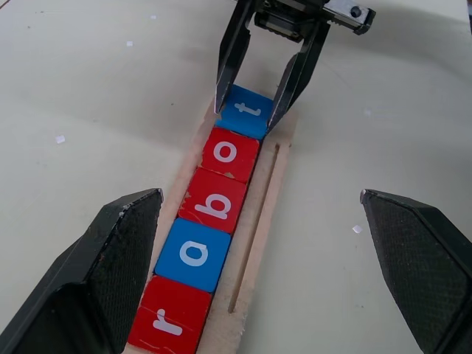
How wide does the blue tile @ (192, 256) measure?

3.0 centimeters.

